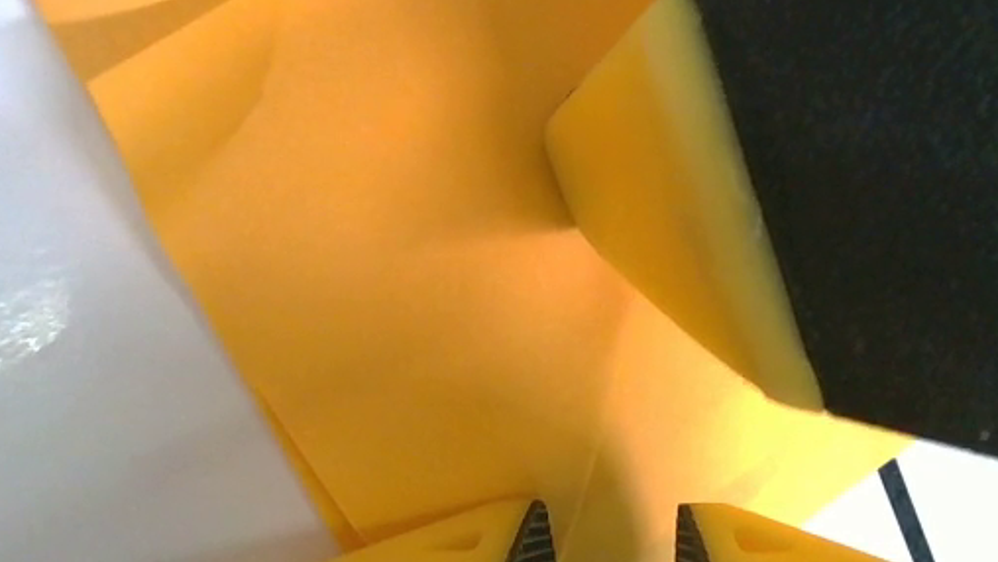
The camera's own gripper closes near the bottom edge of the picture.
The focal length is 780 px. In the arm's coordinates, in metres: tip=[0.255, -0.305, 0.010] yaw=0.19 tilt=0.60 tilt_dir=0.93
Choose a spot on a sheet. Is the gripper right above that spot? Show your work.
Sheet: pixel (407, 215)
Going straight down, the gripper lands at: (595, 527)
Error right in the image ≈ -0.023 m
Error up in the image ≈ 0.039 m
Image right, in the arm's axes = (cos(yaw), sin(yaw)) = (cos(0.19), sin(0.19)) = (0.982, 0.189)
Image up, in the arm's axes = (-sin(yaw), cos(yaw)) = (-0.189, 0.982)
Move = error right × image right + error up × image up = -0.023 × (0.982, 0.189) + 0.039 × (-0.189, 0.982) = (-0.030, 0.034) m
New position = tip + move = (0.255, -0.305) + (-0.030, 0.034) = (0.225, -0.271) m
Length of the move = √((-0.030)² + 0.034²) = 0.045 m
Lined up (within 0.02 m)? 0.045 ≥ 0.02, so no
